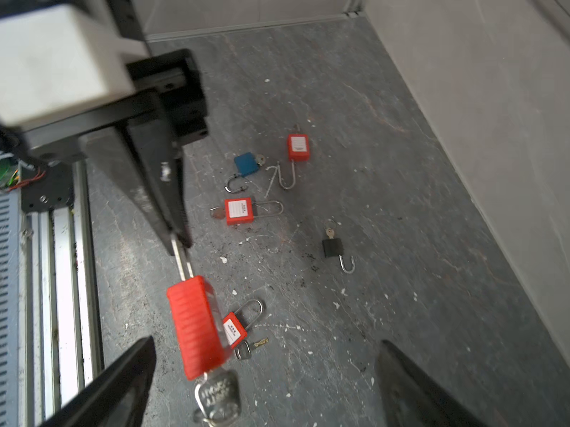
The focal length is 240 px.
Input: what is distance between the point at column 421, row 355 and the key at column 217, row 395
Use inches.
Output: 16
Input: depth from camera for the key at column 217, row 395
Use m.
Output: 0.12
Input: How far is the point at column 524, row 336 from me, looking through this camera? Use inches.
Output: 18
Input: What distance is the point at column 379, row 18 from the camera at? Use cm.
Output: 64
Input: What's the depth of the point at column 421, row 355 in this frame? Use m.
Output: 0.41
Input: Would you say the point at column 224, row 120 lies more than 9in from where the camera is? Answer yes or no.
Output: Yes.
